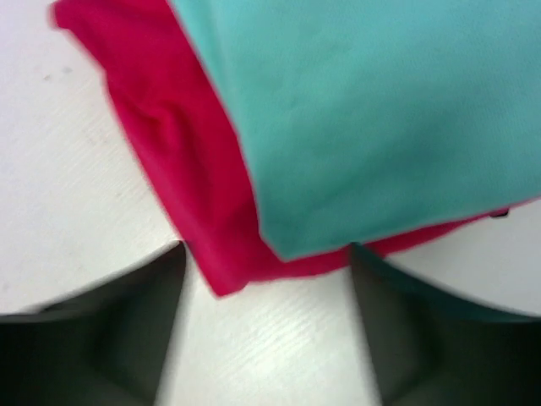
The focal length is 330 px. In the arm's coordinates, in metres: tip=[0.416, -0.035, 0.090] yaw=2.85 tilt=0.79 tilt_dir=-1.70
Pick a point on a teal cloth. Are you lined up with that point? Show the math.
Teal cloth: at (385, 117)
Spot straight below the gripper: (283, 218)
Offset right in the picture: about 0.052 m
Offset up in the picture: about 0.054 m
Picture right, in the arm's axes = (cos(yaw), sin(yaw)) = (cos(2.85), sin(2.85)) = (-0.958, 0.287)
Picture up, in the arm's axes = (-sin(yaw), cos(yaw)) = (-0.287, -0.958)
Move = offset right * picture right + offset up * picture up = 0.052 * (-0.958, 0.287) + 0.054 * (-0.287, -0.958) = (-0.065, -0.037) m
New position = tip + move = (0.416, -0.035) + (-0.065, -0.037) = (0.351, -0.072) m
Length of the move = sqrt((-0.065)^2 + (-0.037)^2) = 0.075 m
Lined up (within 0.02 m)? 0.075 >= 0.02, so no
